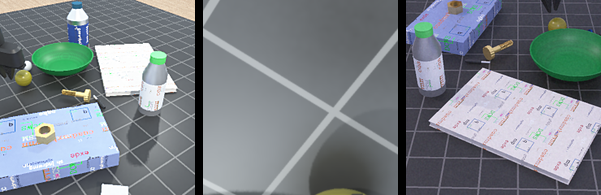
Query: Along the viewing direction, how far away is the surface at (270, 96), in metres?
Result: Somewhere near 0.171 meters.
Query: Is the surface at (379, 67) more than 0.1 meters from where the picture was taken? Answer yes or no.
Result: Yes
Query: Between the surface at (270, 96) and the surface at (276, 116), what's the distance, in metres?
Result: Straight line: 0.009 meters.
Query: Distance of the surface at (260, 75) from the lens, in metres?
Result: The camera is 0.167 meters from the surface at (260, 75).
